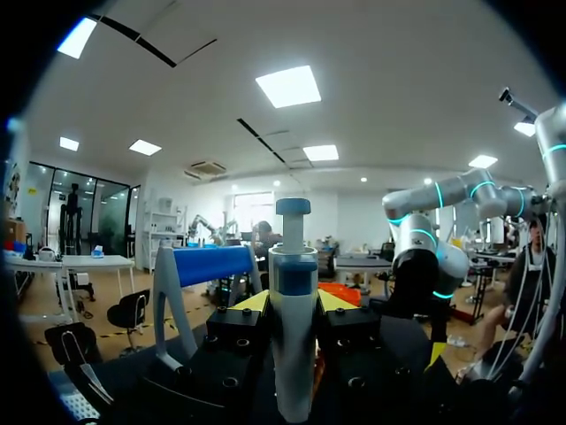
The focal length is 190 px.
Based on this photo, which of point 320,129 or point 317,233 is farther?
point 317,233

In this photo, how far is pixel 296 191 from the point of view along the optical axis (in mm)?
5847

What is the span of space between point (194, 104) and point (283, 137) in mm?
1546

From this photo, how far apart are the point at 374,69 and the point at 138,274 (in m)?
5.249

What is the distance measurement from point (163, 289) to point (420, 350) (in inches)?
23.94

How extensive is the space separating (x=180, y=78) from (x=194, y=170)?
3095 mm

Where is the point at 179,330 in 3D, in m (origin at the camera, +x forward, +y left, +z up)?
(0.228, 0.183, -0.177)

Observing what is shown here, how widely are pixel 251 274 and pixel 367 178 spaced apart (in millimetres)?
4611

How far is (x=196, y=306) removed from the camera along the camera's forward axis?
7.179 ft

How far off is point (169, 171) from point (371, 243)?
19.608 ft

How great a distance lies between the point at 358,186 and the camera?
5194 mm

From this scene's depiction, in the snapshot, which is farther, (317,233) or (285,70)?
(317,233)

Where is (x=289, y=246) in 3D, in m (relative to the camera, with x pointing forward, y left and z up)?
(0.087, 0.001, -0.012)

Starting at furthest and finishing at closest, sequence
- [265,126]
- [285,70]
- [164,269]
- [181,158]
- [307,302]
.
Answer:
[181,158]
[265,126]
[285,70]
[164,269]
[307,302]

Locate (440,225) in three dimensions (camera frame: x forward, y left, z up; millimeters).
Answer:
(4539, -4640, -109)

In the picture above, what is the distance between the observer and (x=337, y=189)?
554.2 centimetres

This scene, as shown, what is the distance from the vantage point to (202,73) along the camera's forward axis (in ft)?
4.411

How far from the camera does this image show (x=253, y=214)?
6.255 m

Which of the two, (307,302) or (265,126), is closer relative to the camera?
(307,302)

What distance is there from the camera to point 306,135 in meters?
2.804

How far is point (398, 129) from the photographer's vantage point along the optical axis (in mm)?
2312

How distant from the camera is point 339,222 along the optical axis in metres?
5.418

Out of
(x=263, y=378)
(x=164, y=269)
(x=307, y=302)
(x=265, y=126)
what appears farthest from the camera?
(x=265, y=126)
